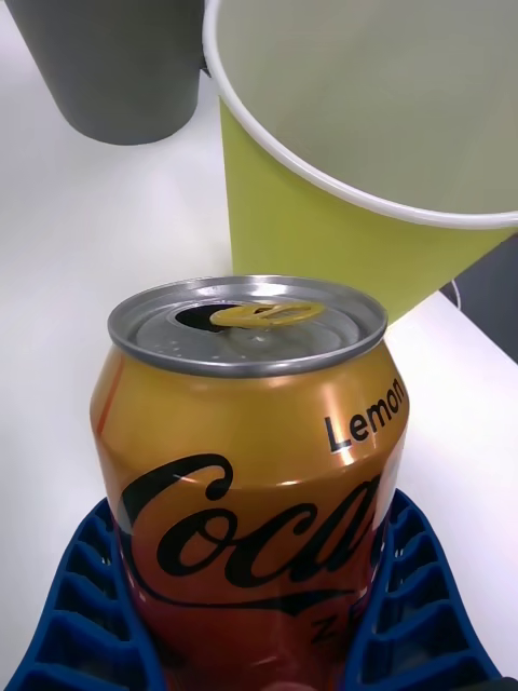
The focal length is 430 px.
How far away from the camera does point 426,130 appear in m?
0.321

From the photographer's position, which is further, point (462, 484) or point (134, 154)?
point (134, 154)

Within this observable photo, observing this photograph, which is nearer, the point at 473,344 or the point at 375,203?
the point at 375,203

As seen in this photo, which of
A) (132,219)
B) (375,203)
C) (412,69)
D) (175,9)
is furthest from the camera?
(132,219)

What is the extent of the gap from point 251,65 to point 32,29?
245 mm

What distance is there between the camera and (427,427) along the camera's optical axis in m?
0.364

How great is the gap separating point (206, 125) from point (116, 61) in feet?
0.417

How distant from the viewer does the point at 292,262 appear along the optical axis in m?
0.250

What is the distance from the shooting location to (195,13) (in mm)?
364

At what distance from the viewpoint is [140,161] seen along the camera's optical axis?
0.450 m

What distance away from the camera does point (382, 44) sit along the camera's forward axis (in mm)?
286

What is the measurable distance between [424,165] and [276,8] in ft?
0.549

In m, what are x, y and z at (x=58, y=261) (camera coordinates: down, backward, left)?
(-0.082, -0.395, 0.183)

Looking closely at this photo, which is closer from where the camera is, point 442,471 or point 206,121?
point 442,471

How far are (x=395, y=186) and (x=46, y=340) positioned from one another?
0.333 m

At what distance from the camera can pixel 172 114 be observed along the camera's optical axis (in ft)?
1.446

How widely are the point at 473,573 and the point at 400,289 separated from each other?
0.246 metres

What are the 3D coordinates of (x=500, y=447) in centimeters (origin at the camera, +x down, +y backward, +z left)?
(8.6, -36.7, -21.5)

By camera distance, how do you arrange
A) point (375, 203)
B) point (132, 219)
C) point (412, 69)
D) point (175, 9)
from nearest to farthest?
point (375, 203) → point (412, 69) → point (175, 9) → point (132, 219)

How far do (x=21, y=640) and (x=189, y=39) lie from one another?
1.621 feet

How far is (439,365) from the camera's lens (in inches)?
15.17

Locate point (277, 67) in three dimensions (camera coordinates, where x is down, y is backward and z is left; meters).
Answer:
(-0.184, -0.274, -0.015)

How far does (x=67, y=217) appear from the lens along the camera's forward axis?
0.416m
